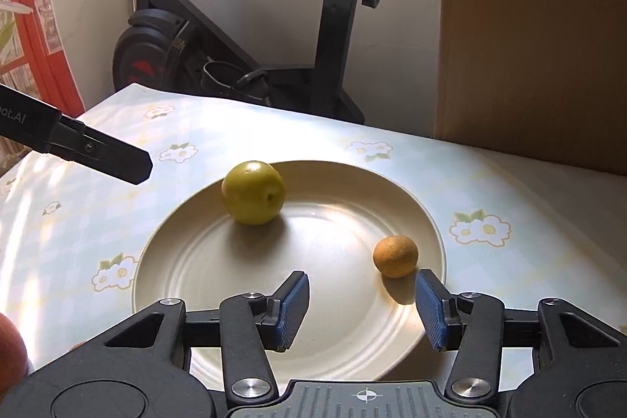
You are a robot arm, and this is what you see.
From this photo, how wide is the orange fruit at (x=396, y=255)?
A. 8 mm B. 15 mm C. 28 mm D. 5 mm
C
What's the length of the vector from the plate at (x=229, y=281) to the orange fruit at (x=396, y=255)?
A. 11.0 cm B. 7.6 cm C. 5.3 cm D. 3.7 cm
A
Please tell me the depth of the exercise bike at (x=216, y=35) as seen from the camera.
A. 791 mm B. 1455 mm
A
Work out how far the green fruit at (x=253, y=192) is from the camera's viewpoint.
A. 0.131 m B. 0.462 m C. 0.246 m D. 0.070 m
C
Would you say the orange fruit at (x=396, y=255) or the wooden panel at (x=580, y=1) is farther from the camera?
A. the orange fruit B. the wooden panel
B
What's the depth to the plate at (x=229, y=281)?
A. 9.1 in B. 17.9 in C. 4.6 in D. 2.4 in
A
